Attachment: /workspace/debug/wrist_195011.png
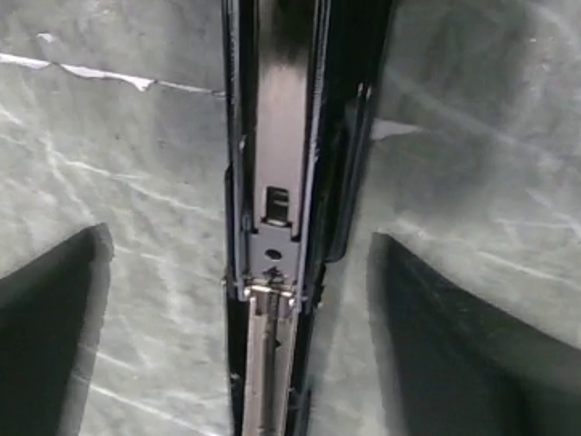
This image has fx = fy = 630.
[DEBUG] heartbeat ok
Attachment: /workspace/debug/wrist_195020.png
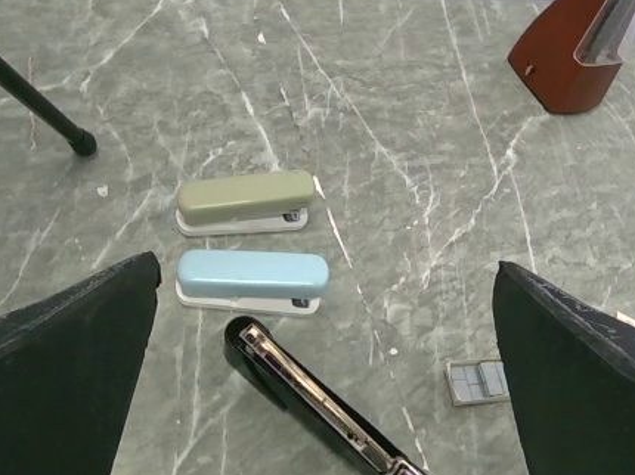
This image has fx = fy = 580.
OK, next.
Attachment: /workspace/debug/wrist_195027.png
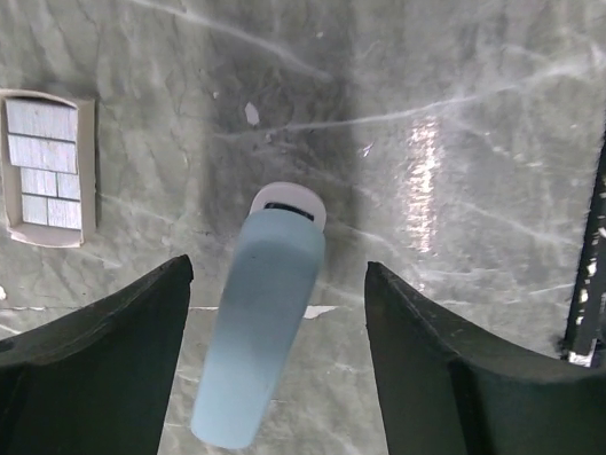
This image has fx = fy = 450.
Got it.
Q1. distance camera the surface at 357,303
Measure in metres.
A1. approximately 0.198 m

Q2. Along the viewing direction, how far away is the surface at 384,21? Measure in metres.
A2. approximately 0.158 m

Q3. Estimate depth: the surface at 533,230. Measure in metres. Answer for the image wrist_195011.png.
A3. approximately 0.158 m

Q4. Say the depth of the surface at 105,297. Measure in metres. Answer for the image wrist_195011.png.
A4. approximately 0.222 m

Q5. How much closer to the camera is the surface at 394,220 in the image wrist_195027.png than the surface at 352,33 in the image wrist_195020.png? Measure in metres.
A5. 0.469 m

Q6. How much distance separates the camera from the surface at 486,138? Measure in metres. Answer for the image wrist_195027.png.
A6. approximately 0.172 m

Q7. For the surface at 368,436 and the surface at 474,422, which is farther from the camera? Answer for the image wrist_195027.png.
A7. the surface at 368,436

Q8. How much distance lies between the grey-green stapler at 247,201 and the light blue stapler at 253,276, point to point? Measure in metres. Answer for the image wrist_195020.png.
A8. approximately 0.065 m

